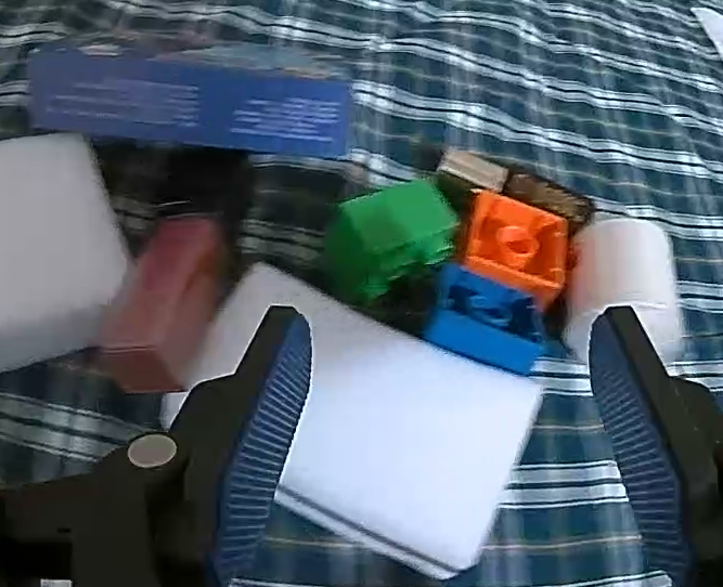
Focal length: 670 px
Q1. Between pixel (266, 141) and pixel (411, 438), which is at greater depth? Answer in a sentence.
A1. Comparing pixel (411, 438) and pixel (266, 141), the more distant object is pixel (266, 141).

Q2. Which of pixel (418, 231) and pixel (436, 482) is at the front, depth-wise? Answer in a sentence.
A2. Of pixel (436, 482) and pixel (418, 231), the one nearer the lens is pixel (436, 482).

Q3. Pixel (693, 169): more than 19 centimetres from the lens or not?
A3. yes

Q4. What is the depth separation between pixel (629, 451) and pixel (558, 575), the farther of the two? Answer in a sentence.
A4. The depth offset of pixel (558, 575) relative to pixel (629, 451) is 8.0 centimetres.

Q5. What's the as-the-crow-flies distance from pixel (436, 482) to pixel (266, 141)? Answer in a sentence.
A5. The straight-line distance between pixel (436, 482) and pixel (266, 141) is 10.9 centimetres.

Q6. What is the true 3D distance from pixel (693, 169) to pixel (411, 438)? Answer in a sentence.
A6. Pixel (411, 438) lies at a distance from pixel (693, 169) of about 21.2 centimetres.

